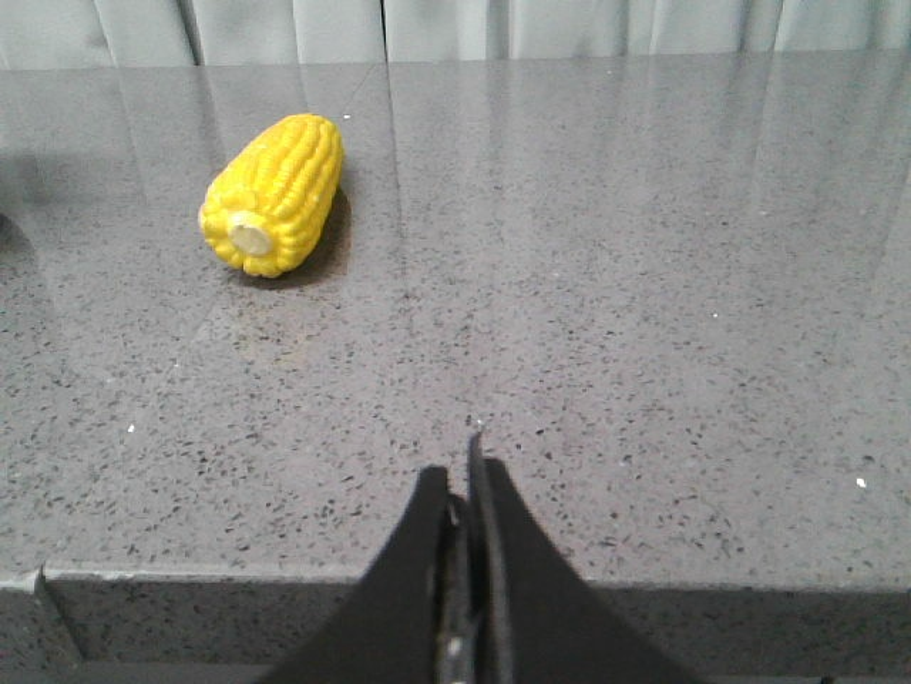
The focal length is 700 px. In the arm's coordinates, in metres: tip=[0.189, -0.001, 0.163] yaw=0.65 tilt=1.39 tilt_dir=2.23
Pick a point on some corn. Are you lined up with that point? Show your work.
Corn: at (264, 213)
Spot straight below the gripper: below the picture
Gap right in the picture: about -0.085 m
Gap up in the picture: about 0.198 m
Picture right, in the arm's axes = (cos(yaw), sin(yaw)) = (cos(0.65), sin(0.65)) = (0.796, 0.605)
Picture up, in the arm's axes = (-sin(yaw), cos(yaw)) = (-0.605, 0.796)
Move = gap right * picture right + gap up * picture up = -0.085 * (0.796, 0.605) + 0.198 * (-0.605, 0.796) = (-0.187, 0.106) m
Target = tip + move = (0.189, -0.001) + (-0.187, 0.106) = (0.002, 0.105) m
Distance to move = sqrt((-0.187)^2 + 0.106^2) = 0.215 m
Lined up (within 0.02 m)? 0.215 >= 0.02, so no
